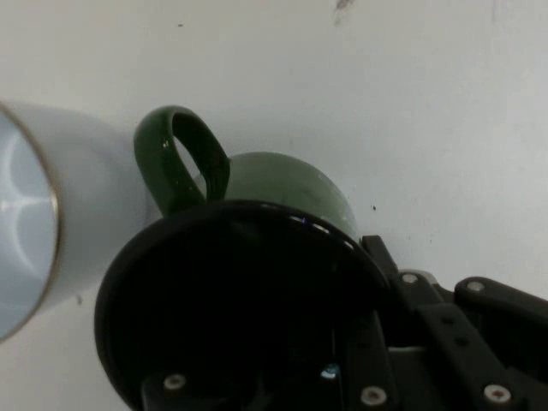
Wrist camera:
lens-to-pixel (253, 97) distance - 0.261 m
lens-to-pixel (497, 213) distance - 0.249 m
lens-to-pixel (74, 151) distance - 0.219 m
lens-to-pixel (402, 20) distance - 0.249 m
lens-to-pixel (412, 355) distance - 0.117 m
